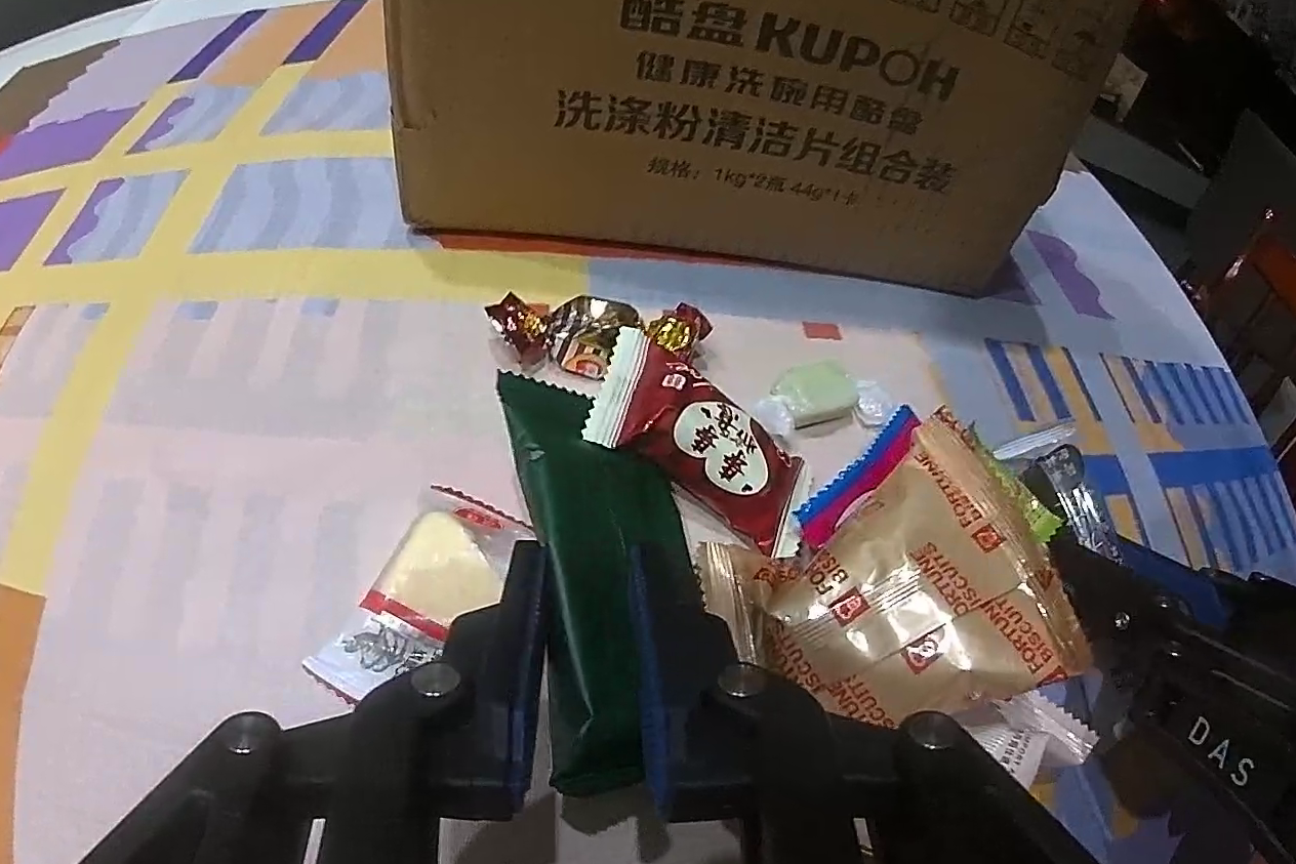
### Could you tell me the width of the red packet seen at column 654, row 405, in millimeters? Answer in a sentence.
Edge to edge, the red packet seen at column 654, row 405 spans 24 mm.

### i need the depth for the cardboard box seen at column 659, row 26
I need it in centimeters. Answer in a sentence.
The estimated depth of the cardboard box seen at column 659, row 26 from the camera is 14.6 cm.

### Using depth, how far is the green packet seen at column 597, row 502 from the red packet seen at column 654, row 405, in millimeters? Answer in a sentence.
The straight-line distance between the green packet seen at column 597, row 502 and the red packet seen at column 654, row 405 is 29 mm.

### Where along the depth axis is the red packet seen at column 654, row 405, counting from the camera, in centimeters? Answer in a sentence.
The distance from the camera to the red packet seen at column 654, row 405 is 14.4 cm.

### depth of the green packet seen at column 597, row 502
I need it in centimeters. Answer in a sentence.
The distance from the camera to the green packet seen at column 597, row 502 is 12.8 cm.

